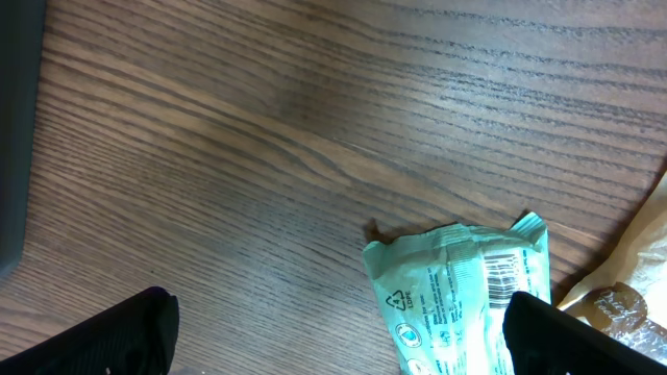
Comparing the spot at (224, 303) and the spot at (356, 105), the more distant object is the spot at (224, 303).
The camera depth at the spot at (599, 264) is 16 cm.
The spot at (519, 216) sits 16 cm from the camera.
The spot at (361, 64) is at a depth of 15 cm.
In this image, the depth of the spot at (462, 284) is roughly 15 cm.
The distance between the lens and the spot at (39, 231) is 19 cm.
The straight-line distance between the spot at (224, 303) and the spot at (356, 105) is 13 cm.
